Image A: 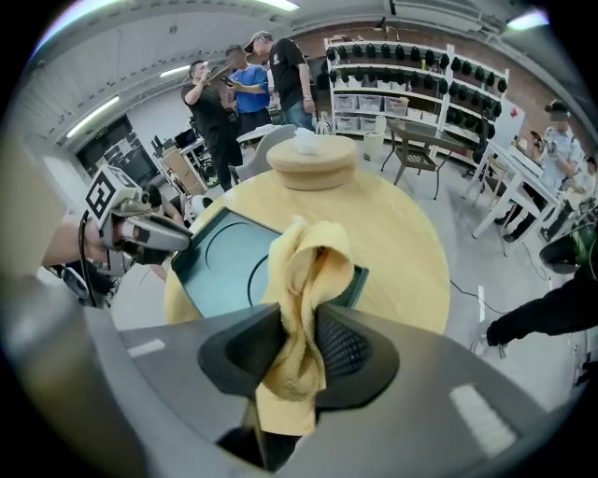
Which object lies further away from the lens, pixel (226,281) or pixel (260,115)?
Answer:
Pixel (260,115)
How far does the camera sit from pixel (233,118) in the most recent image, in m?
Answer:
1.30 meters
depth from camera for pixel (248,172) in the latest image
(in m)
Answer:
0.80 meters
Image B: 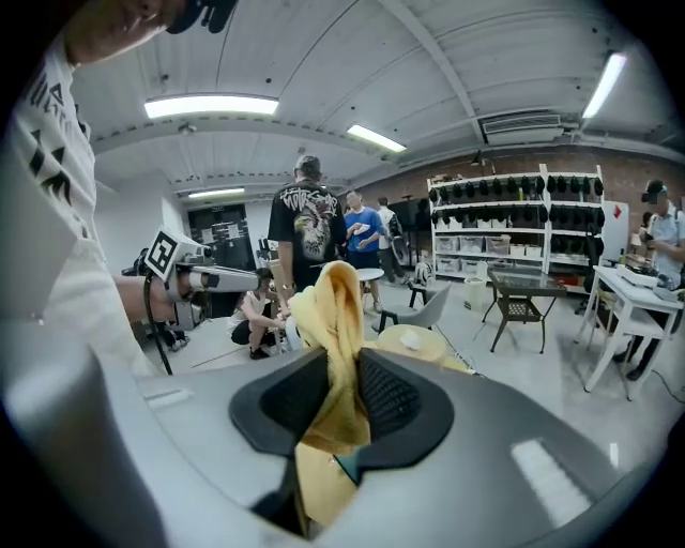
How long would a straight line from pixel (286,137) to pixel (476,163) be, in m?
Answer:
3.32 meters
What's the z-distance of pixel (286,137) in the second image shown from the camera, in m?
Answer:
1.93 meters
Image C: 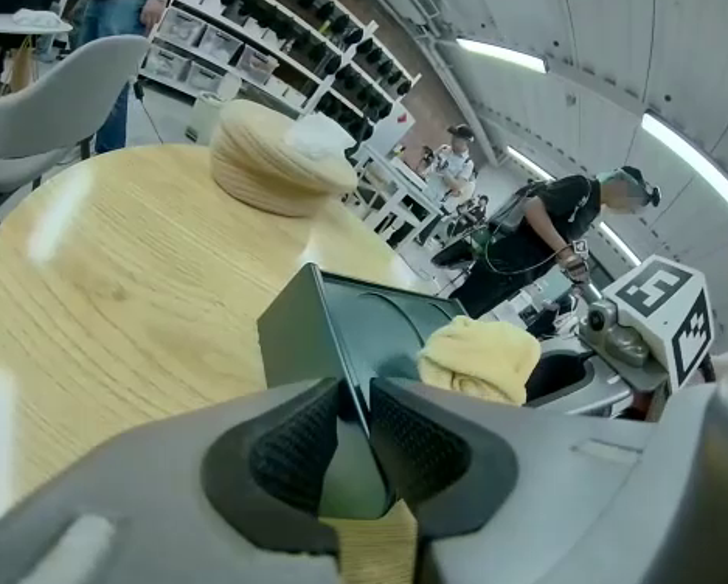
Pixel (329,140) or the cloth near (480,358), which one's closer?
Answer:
The cloth near (480,358)
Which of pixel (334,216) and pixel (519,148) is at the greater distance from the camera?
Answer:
Pixel (519,148)
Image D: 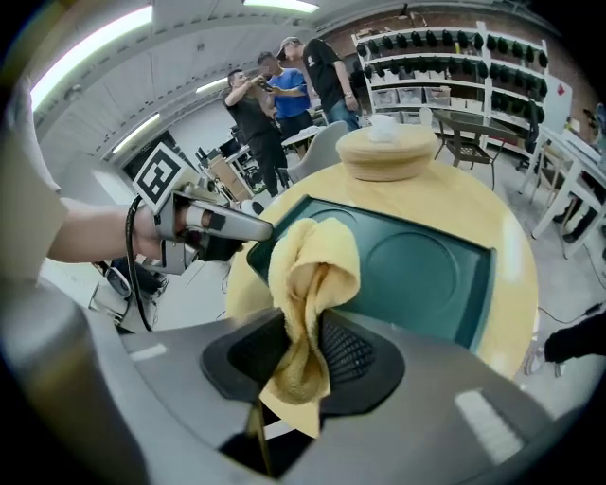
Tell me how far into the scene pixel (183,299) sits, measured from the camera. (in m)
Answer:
1.45 meters
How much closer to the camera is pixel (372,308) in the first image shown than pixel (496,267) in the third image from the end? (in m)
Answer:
2.06 meters
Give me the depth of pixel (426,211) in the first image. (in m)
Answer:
1.16 meters
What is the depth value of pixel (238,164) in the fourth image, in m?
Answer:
3.21 meters
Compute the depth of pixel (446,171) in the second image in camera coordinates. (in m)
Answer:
2.91 meters
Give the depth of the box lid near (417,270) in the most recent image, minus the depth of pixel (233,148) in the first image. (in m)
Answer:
-1.37 meters
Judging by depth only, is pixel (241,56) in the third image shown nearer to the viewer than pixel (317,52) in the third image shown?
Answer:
Yep
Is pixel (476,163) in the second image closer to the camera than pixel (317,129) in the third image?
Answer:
Nope
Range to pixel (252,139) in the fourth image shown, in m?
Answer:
1.40 meters
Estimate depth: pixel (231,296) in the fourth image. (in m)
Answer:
0.27 meters
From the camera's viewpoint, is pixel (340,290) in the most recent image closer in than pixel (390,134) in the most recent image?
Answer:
Yep
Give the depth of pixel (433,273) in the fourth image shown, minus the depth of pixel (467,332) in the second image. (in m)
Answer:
-1.42 meters
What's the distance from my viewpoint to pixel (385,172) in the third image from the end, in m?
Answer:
4.01 meters
